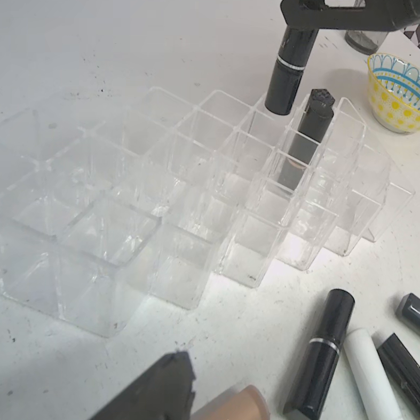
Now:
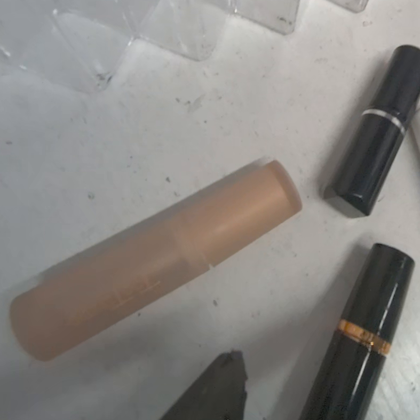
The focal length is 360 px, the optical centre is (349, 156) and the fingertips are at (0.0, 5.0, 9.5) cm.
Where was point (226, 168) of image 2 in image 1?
[209, 395]
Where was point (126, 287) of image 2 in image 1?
out of view
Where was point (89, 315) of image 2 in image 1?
out of view
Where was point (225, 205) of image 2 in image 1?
out of view
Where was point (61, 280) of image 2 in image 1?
out of view
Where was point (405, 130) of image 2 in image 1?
[340, 351]
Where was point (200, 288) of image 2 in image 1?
out of view
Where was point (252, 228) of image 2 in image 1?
out of view
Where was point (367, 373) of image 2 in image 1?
out of view
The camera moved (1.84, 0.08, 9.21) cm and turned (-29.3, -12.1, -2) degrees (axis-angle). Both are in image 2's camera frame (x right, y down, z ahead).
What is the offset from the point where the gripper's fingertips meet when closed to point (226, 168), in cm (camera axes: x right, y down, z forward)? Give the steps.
Match in image 1: (209, 395)
Lens distortion: small
Corrected for the turn = (209, 395) rotated by (29.3, 12.1, 2) degrees = (303, 174)
Parallax in x = 303 - 226 = 77 px
Pixels from centre = 303 - 349 = -46 px
Depth = (focal length * move right - pixels from centre * move ahead) / parallax = (360 * 1.84 - (-46) * 9.21) / 77 = (662.4 - (-423.66)) / 77 = 1086.06 / 77 = 14.1 cm
Right of the camera = (x - centre x) * depth / focal length = (226 - 349) * 14.1 / 360 = -4.8 cm
Down from the camera = (y - centre y) * depth / focal length = (168 - 156) * 14.1 / 360 = 0.5 cm
From the fingertips = (right, down, depth) - fingertips = (-4.8, 0.5, 14.1) - (0.0, 5.0, 9.5) = (-4.8, -4.5, 4.6) cm
Between the fingers? no
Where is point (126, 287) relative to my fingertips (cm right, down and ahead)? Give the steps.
Match in image 1: out of view, so can't triangulate
Estimated depth ~ 11.3 cm
Right of the camera ~ -7.1 cm
Down from the camera ~ 3.9 cm
From the fingertips = (right, down, depth) - fingertips = (-7.1, 3.9, 11.3) - (0.0, 5.0, 9.5) = (-7.1, -1.1, 1.8) cm
Between the fingers? no
